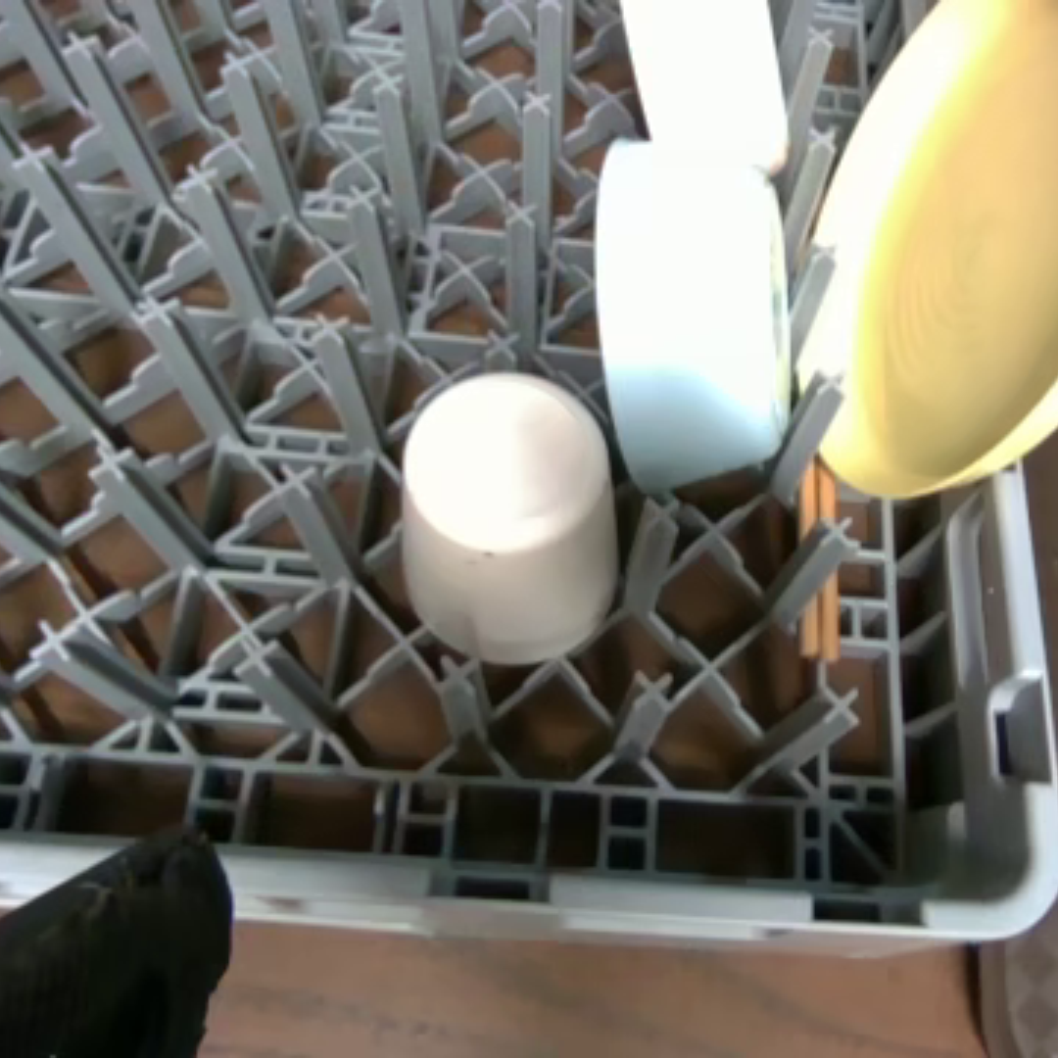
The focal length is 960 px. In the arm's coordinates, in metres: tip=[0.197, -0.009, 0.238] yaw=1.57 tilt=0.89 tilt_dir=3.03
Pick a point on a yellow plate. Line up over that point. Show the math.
Yellow plate: pixel (1015, 174)
Going straight down, the gripper lands at: (566, 923)
Error right in the picture ≈ 0.135 m
Error up in the picture ≈ 0.229 m
Picture right, in the arm's axes = (cos(yaw), sin(yaw)) = (cos(1.57), sin(1.57)) = (0.001, 1.000)
Picture up, in the arm's axes = (-sin(yaw), cos(yaw)) = (-1.000, 0.001)
Move = error right × picture right + error up × picture up = 0.135 × (0.001, 1.000) + 0.229 × (-1.000, 0.001) = (-0.229, 0.135) m
New position = tip + move = (0.197, -0.009) + (-0.229, 0.135) = (-0.032, 0.126) m
Length of the move = √((-0.229)² + 0.135²) = 0.266 m
Lined up to begin with (within 0.02 m)? 0.266 ≥ 0.02, so no
